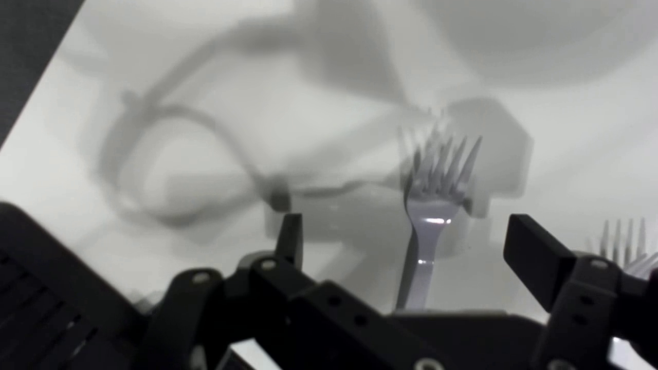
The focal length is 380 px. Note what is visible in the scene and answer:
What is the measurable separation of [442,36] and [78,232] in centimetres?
19.9

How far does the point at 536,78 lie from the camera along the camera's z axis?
0.162 m

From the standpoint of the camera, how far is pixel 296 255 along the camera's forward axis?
0.131 metres

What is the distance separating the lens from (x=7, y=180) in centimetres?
18.4

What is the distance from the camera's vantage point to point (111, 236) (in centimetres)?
19.4

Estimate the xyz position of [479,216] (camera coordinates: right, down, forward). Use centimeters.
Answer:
(7.3, 1.5, 18.7)

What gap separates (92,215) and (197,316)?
13.2 cm

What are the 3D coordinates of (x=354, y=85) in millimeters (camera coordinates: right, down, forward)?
(10, -44, 166)

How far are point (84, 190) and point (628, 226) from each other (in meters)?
0.267

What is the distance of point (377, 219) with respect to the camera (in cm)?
18.9

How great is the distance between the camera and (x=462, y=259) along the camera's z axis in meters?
0.197

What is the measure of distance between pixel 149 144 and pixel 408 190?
4.89 inches

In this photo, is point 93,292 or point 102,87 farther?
point 93,292

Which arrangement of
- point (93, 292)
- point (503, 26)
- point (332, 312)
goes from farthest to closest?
point (93, 292)
point (503, 26)
point (332, 312)

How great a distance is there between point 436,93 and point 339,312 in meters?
0.115

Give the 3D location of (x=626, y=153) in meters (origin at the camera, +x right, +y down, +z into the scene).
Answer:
(0.134, -0.015, 0.172)

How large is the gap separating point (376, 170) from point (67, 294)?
159mm

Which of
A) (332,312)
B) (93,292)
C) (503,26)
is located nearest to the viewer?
(332,312)

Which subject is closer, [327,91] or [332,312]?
[332,312]

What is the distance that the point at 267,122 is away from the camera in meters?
0.172

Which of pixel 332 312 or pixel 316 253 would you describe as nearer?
pixel 332 312

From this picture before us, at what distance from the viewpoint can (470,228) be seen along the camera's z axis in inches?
7.46

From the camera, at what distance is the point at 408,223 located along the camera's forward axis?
0.189 m
